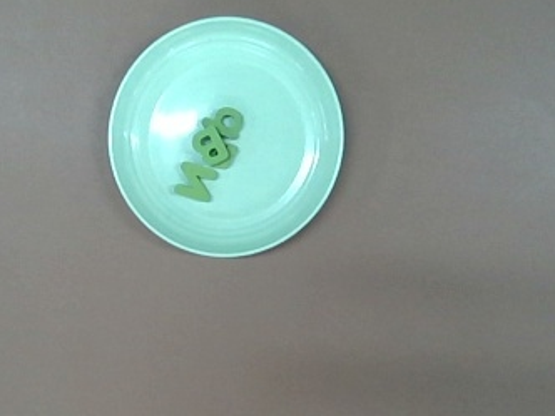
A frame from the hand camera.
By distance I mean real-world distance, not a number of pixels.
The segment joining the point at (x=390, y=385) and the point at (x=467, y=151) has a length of 0.221 meters.
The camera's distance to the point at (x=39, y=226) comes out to 0.578 meters.
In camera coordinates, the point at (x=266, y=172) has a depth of 0.581 meters.
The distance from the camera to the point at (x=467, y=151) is 0.596 meters.
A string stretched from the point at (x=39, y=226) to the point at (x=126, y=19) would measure 0.199 meters.
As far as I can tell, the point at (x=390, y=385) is 0.602 meters from the camera.
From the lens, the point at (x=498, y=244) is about 0.602 meters away.
